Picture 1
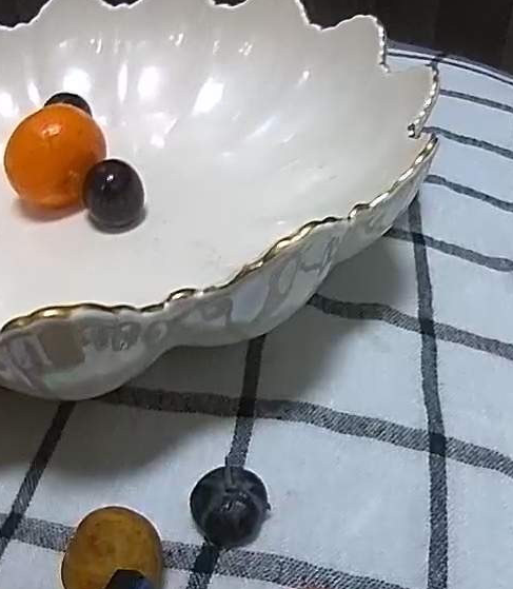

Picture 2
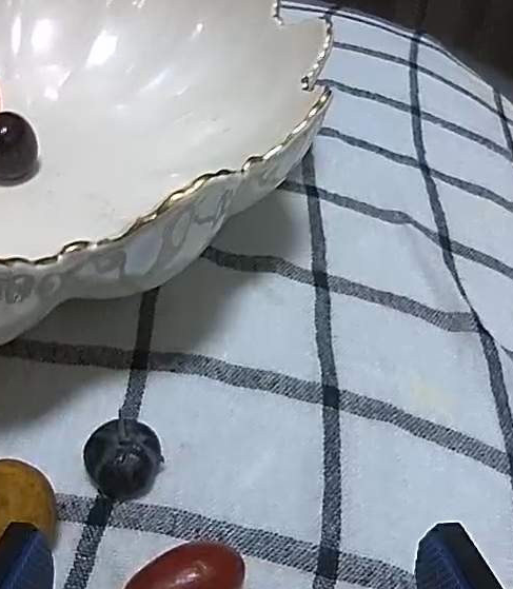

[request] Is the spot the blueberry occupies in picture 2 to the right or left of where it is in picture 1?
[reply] Left
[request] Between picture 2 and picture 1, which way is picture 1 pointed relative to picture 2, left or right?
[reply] Left
